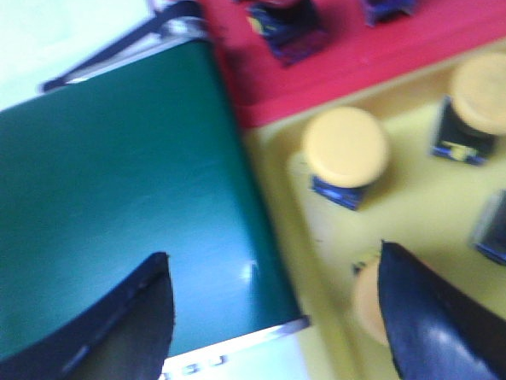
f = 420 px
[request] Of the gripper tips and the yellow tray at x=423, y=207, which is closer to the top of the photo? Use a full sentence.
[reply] The yellow tray at x=423, y=207 is nearer the top of the photo than the gripper tips.
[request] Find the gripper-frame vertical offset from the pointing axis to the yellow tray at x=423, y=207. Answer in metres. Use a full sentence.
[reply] The gripper's vertical error to the yellow tray at x=423, y=207, expressed in its own frame, is 0.042 metres down.
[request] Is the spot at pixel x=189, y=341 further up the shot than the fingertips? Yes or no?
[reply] No.
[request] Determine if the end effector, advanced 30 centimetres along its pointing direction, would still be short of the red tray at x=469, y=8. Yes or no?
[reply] no
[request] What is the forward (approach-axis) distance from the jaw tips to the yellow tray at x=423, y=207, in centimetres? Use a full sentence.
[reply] Along the tool axis, the yellow tray at x=423, y=207 sits beyond the tool tip by 13.2 centimetres.
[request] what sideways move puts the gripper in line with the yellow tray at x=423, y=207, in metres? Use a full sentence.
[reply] The off-center distance of the yellow tray at x=423, y=207 from the gripper centerline is 0.088 metres right.
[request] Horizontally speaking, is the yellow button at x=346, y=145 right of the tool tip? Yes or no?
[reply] yes
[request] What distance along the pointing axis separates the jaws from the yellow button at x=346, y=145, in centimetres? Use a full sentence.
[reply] Along the tool axis, the yellow button at x=346, y=145 sits beyond the tool tip by 8.5 centimetres.
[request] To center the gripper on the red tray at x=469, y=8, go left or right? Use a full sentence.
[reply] Horizontally, the red tray at x=469, y=8 is offset from the gripper to the right.
